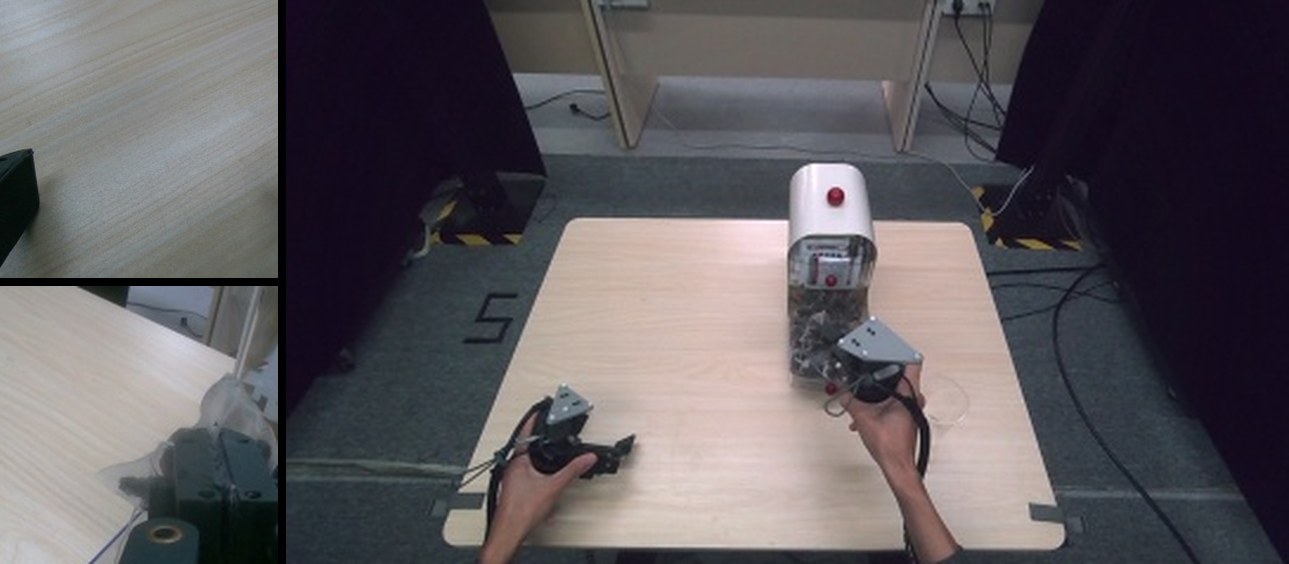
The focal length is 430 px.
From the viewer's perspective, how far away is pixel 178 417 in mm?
384

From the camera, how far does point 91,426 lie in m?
0.357

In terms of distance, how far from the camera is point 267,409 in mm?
204

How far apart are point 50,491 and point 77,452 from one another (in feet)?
0.149

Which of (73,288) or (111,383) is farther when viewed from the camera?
(73,288)

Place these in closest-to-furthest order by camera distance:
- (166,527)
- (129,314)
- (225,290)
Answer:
1. (166,527)
2. (129,314)
3. (225,290)

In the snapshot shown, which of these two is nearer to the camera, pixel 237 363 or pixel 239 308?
pixel 237 363

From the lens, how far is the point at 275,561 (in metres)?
0.071

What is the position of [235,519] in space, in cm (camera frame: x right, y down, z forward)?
(1.8, 1.7, 7.8)

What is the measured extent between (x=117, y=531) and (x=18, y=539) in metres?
0.059

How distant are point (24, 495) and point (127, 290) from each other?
1.222m

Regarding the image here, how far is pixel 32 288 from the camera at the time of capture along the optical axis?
577mm

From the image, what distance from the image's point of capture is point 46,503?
28.6cm

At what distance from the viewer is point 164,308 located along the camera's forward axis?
7.424ft

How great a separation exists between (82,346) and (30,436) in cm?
16.4

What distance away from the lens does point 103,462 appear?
324mm

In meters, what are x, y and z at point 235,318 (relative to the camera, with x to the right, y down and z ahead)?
(0.390, -0.428, 1.705)

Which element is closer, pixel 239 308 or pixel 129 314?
pixel 129 314

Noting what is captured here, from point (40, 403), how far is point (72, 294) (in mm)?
258

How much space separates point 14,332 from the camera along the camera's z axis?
47.2cm

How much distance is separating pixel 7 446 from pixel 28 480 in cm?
4.0

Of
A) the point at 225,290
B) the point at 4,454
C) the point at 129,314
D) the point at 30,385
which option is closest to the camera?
the point at 4,454

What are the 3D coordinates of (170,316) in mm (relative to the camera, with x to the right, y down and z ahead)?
(165, -552, 2190)
